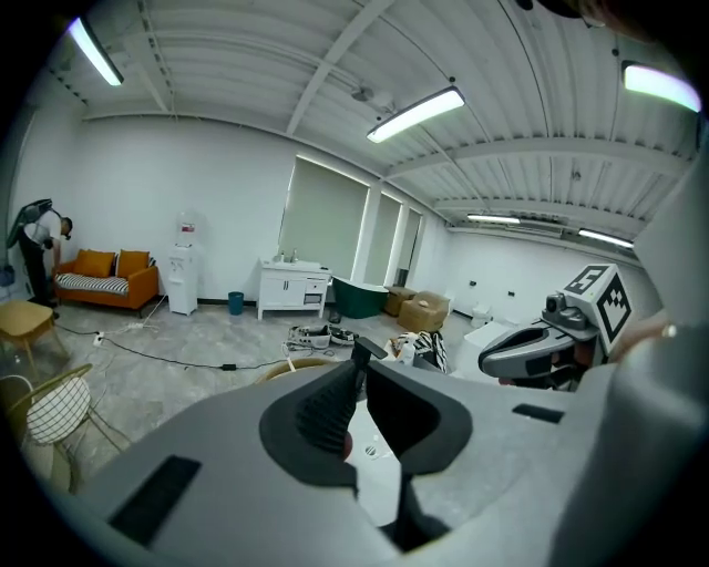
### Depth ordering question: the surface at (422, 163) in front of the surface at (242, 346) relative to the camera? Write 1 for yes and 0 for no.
0

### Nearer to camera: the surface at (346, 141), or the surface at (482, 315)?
Closer: the surface at (346, 141)

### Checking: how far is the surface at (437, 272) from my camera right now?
Depth: 4.94 meters.

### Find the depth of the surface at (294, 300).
Depth: 2.28 meters.

